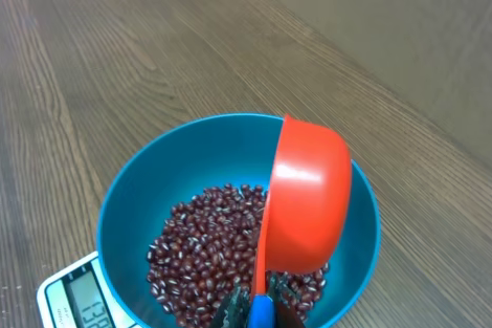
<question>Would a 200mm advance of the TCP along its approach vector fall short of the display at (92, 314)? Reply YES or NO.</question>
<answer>NO</answer>
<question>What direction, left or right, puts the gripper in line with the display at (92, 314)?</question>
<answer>left</answer>
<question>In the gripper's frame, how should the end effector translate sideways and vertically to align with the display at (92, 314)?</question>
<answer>left by 12.9cm and down by 11.8cm</answer>
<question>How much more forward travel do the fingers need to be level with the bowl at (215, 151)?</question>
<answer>~18.7cm</answer>
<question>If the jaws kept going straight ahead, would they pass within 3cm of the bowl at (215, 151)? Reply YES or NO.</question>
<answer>NO</answer>
